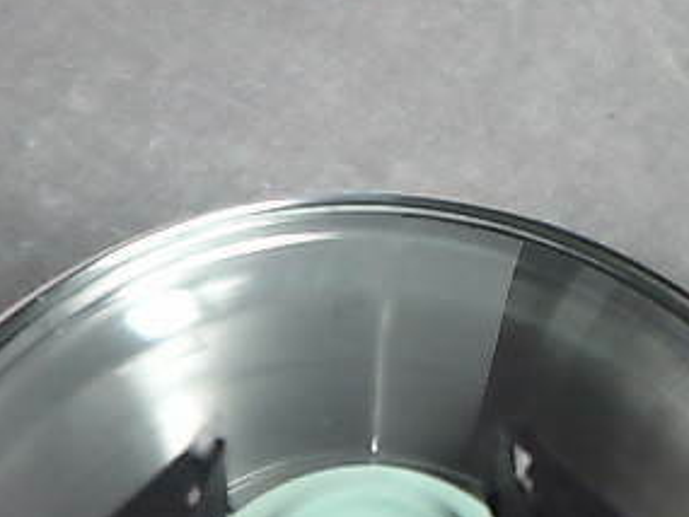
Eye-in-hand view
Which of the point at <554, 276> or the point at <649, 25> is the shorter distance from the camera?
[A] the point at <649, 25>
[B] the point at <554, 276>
[B] the point at <554, 276>
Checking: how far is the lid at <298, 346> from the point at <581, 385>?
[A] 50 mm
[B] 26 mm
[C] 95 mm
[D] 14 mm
[A] 50 mm
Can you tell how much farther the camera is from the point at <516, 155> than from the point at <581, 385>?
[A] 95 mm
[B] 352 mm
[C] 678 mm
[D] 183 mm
[D] 183 mm
